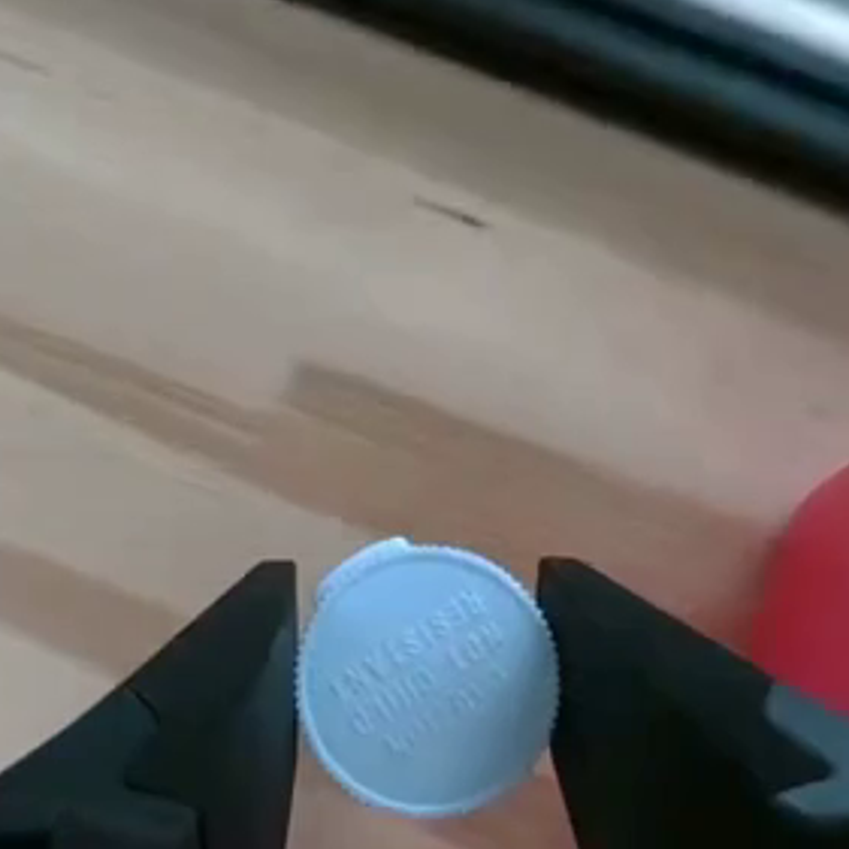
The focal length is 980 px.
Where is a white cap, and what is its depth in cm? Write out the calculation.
Location: (430, 681)
Opposite edges: (405, 813), (452, 548)
Size in pixels = sqrt((452 - 405)^2 + (813 - 548)^2) = 269 px
Physical size: about 2.6 cm
Distance from the camera = focal length * physical size / size in pixels = 980 * 2.6 / 269 = 9.5 cm
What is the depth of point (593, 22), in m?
0.195
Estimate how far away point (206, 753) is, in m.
0.064
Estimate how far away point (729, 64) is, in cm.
19.3
